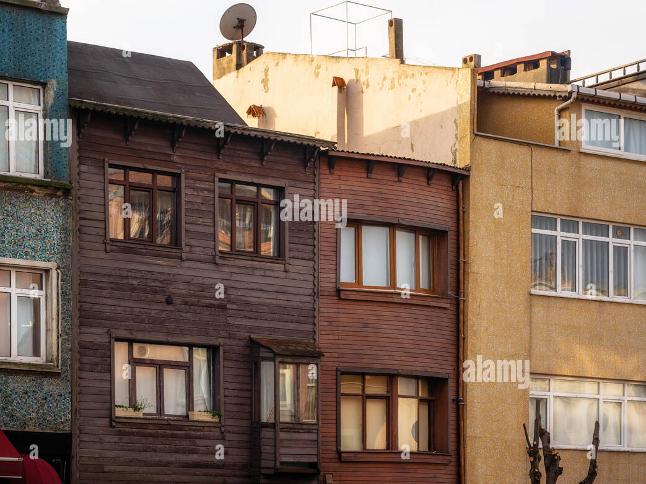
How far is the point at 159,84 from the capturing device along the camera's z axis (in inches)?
1299

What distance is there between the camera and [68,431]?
28.1 m

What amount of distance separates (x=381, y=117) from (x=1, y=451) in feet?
53.3

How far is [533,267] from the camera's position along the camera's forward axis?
3560 cm

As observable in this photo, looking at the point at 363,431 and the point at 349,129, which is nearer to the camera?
the point at 363,431

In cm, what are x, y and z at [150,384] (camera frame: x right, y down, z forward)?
(-360, 296, 3011)

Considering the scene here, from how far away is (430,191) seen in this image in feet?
112

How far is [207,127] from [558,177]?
32.4 feet

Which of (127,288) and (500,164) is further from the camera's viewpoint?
(500,164)

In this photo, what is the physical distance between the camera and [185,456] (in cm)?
3007

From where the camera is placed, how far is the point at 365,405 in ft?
108

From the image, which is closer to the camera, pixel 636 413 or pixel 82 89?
pixel 82 89

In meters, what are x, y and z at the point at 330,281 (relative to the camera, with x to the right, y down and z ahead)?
(0.17, 0.90, 32.72)

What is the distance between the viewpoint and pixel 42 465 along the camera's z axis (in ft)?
87.2

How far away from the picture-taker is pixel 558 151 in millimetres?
36350

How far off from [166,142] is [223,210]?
202cm

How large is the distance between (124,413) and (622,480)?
1315 cm

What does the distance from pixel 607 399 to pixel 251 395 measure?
10062mm

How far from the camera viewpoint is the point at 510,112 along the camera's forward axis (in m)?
37.4

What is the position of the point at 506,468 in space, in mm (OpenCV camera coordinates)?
(4319, 5348, 34099)

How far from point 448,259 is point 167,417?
8.12 metres
